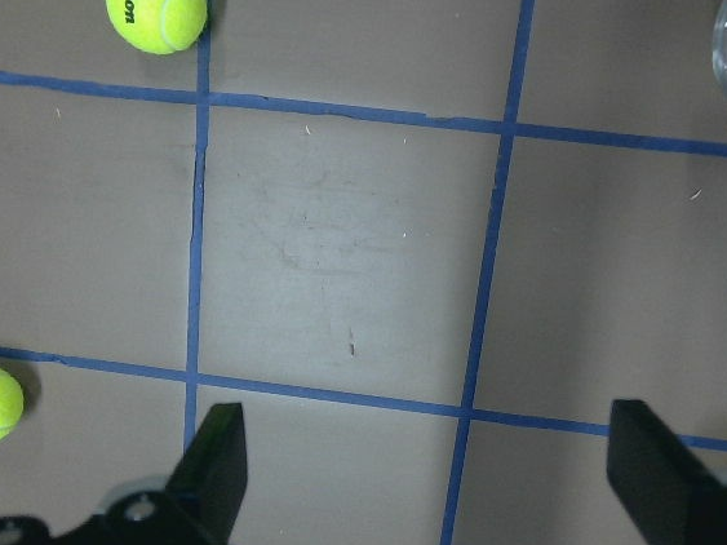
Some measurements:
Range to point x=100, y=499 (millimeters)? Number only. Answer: 569
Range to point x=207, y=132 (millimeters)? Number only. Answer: 480
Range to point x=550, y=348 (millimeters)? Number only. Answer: 492
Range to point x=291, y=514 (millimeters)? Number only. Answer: 554
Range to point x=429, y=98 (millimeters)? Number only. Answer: 456
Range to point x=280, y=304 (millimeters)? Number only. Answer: 507
